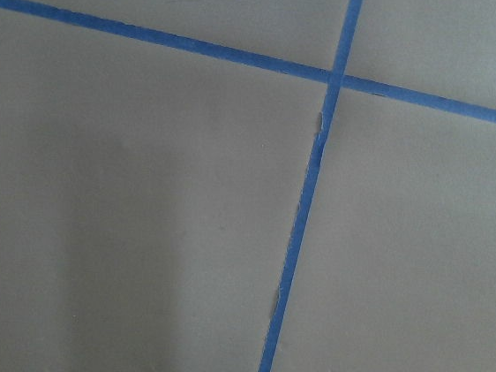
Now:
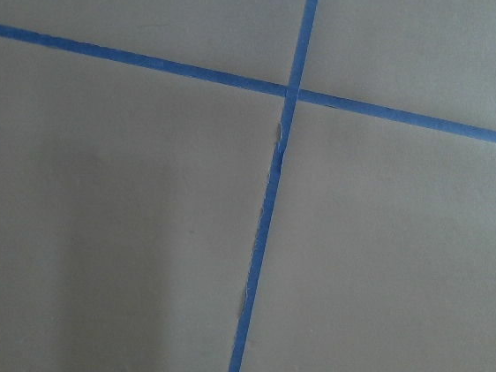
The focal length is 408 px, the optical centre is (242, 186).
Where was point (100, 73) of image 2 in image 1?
[125, 54]
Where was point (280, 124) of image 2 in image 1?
[321, 113]
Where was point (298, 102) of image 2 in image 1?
[342, 89]
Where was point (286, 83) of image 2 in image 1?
[329, 68]
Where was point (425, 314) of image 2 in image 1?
[468, 318]
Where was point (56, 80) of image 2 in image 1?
[78, 61]
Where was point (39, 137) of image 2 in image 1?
[59, 123]
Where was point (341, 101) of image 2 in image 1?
[390, 88]
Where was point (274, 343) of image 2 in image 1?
[306, 345]
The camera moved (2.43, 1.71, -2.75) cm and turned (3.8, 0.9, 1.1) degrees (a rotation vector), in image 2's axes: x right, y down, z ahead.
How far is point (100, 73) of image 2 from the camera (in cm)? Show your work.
Match in image 1: (125, 54)
Lens distortion: small
Corrected for the turn = (125, 54) rotated by (-3.8, -0.9, -1.1) degrees = (118, 85)
Parallax in x = 118 − 100 = 18 px
Pixels from centre = 118 − 242 = -124 px
Depth = (focal length × move right − pixels from centre × move ahead) ÷ parallax = (408 × 2.43 − (-124) × (-2.75)) ÷ 18 = (991.44 − 341) ÷ 18 = 650.44 ÷ 18 = 36.1 cm
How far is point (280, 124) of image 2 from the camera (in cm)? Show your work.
Match in image 1: (321, 113)
Lens distortion: small
Corrected for the turn = (321, 113) rotated by (-3.8, -0.9, -1.1) degrees = (313, 139)
Parallax in x = 313 − 280 = 33 px
Pixels from centre = 313 − 242 = 71 px
Depth = (focal length × move right − pixels from centre × move ahead) ÷ parallax = (408 × 2.43 − 71 × (-2.75)) ÷ 33 = (991.44 − (-195.25)) ÷ 33 = 1186.69 ÷ 33 = 36.0 cm
